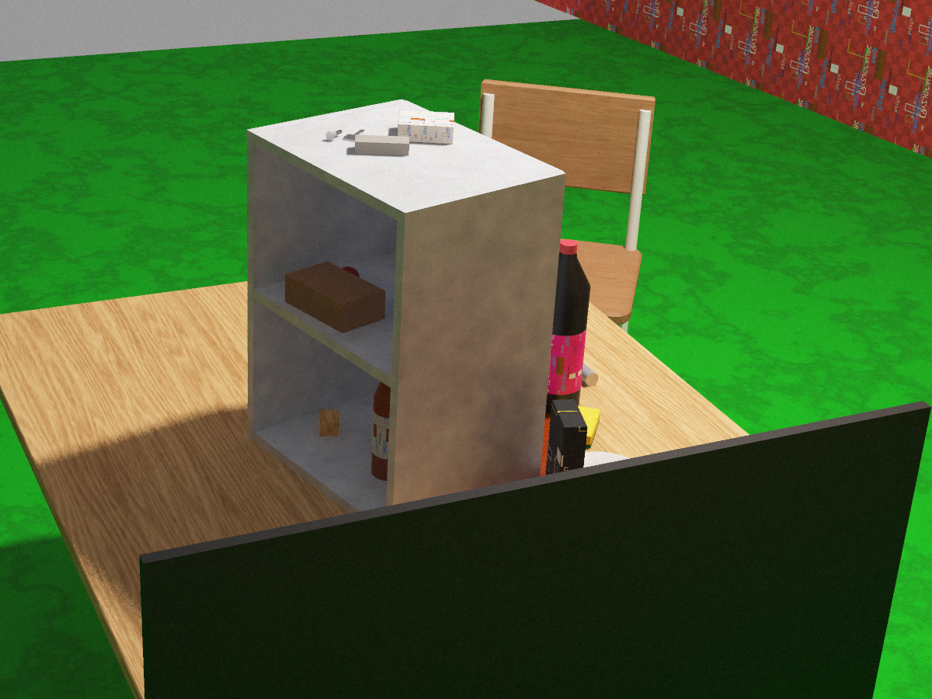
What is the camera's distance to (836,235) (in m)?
5.560

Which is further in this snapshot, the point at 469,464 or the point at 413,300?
the point at 469,464

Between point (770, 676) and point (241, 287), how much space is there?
1358mm

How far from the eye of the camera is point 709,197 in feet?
19.073

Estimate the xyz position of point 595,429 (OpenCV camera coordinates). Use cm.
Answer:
(22.3, 13.9, 289.4)

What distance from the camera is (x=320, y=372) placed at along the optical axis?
285.8 cm

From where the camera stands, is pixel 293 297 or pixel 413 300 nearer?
pixel 413 300

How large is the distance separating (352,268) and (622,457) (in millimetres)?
552

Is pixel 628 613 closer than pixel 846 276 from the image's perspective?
Yes

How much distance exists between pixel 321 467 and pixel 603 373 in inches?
25.52

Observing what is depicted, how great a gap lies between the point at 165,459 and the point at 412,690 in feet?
2.242

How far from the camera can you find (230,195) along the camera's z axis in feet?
18.330

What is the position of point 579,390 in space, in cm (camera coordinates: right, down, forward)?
(20.2, 7.2, 297.2)

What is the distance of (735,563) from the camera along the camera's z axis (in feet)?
8.074

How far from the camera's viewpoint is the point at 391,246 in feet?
9.357

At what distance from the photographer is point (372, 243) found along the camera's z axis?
2.822 m

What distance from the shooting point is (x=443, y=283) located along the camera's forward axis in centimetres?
241.5

